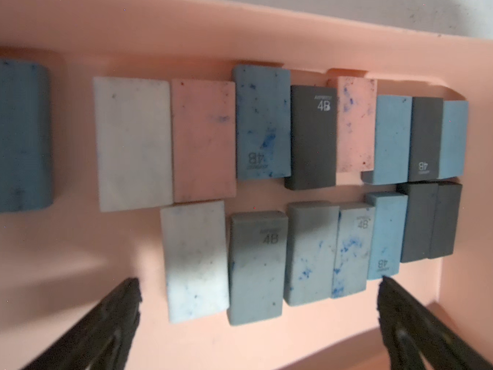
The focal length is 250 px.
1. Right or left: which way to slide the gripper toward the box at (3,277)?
Left.
